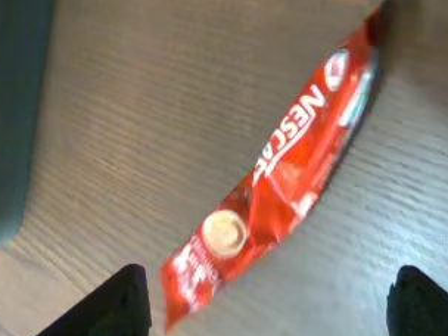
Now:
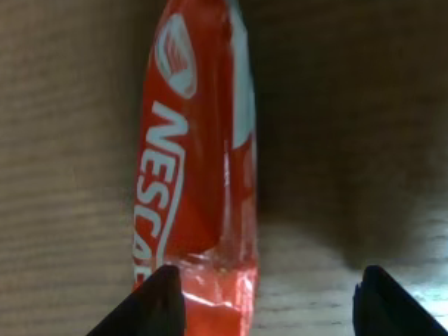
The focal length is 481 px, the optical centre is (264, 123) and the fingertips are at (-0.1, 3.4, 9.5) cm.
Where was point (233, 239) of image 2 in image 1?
[312, 172]
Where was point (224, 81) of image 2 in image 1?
[349, 93]
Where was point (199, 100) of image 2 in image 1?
[335, 95]
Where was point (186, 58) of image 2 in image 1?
[340, 72]
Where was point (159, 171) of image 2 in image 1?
[297, 118]
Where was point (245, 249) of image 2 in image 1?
[316, 180]
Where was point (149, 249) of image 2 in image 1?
[271, 154]
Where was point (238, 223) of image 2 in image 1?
[320, 164]
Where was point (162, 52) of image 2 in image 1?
[331, 63]
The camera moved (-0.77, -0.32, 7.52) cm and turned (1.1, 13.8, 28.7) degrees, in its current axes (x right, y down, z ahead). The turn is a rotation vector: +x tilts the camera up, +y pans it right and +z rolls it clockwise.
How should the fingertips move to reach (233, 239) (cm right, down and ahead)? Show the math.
Match in image 1: (312, 172)
Lens distortion: small
Without the rotation = (312, 172) rotated by (-1.1, -13.8, -28.7) degrees = (220, 180)
Shift in y = 180 - 239 = -59 px
Pixels from centre = 180 - 123 = 57 px
Depth = (focal length * move down - pixels from centre * move ahead) / shift = (481 * (-0.32) - 57 * 7.52) / (-59) = (-153.92 - 428.64) / (-59) = -582.56 / (-59) = 9.9 cm
Right of the camera = (x - centre x) * depth / focal length = (233 - 264) * 9.9 / 481 = -0.6 cm
Down from the camera = (y - centre y) * depth / focal length = (239 - 123) * 9.9 / 481 = 2.4 cm
From the fingertips = (right, down, depth) - fingertips = (-0.6, 2.4, 9.9) - (-0.1, 3.4, 9.5) = (-0.5, -1.0, 0.4) cm
Between the fingers? maybe
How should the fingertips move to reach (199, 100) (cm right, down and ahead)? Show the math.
Match in image 1: (335, 95)
Lens distortion: small
Without the rotation = (335, 95) rotated by (-1.1, -13.8, -28.7) degrees = (203, 102)
Shift in x = 203 - 199 = 4 px, too small to triangulate
Depth ~ 8.6 cm
Right of the camera = (x - centre x) * depth / focal length = (199 - 264) * 8.6 / 481 = -1.2 cm
Down from the camera = (y - centre y) * depth / focal length = (100 - 123) * 8.6 / 481 = -0.4 cm
From the fingertips = (right, down, depth) - fingertips = (-1.2, -0.4, 8.6) - (-0.1, 3.4, 9.5) = (-1.1, -3.8, -0.9) cm
Between the fingers? no
